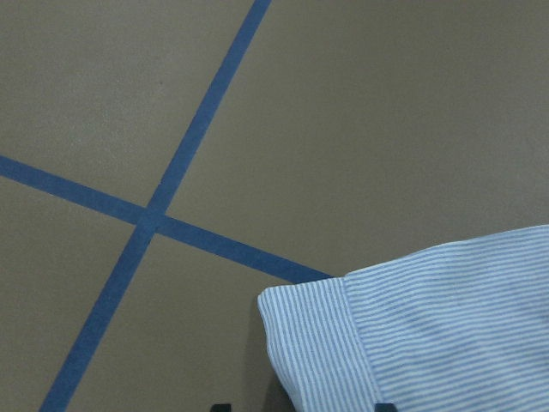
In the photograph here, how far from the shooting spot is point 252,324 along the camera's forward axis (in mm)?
183

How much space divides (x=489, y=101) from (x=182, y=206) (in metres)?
0.19

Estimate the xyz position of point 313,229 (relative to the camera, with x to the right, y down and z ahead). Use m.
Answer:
(0.020, 0.011, 0.203)

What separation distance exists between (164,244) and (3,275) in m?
0.07

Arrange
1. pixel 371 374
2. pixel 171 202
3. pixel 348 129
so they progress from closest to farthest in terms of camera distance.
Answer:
pixel 371 374
pixel 171 202
pixel 348 129

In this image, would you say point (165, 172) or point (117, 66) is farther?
point (117, 66)

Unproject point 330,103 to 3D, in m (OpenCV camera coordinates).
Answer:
(0.033, -0.062, 0.234)

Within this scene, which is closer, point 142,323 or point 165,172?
point 142,323

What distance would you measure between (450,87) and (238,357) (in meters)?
0.20

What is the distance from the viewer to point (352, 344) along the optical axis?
0.17 metres

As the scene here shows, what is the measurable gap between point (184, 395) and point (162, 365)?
0.052 ft

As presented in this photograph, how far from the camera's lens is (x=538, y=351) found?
0.18 meters

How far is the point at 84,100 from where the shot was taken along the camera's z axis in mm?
222

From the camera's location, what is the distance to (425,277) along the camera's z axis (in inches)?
7.51

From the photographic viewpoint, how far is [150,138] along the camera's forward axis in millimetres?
216

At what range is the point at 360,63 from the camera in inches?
9.75

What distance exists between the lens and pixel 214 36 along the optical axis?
0.25 metres

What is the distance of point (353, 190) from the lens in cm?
21.3

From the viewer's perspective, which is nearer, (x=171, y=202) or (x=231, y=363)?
(x=231, y=363)

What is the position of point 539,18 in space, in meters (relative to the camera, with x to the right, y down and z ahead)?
(0.185, -0.132, 0.276)

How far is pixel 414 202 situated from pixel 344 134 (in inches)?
2.13

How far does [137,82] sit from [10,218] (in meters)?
0.10

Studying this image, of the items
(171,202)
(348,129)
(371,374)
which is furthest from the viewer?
(348,129)
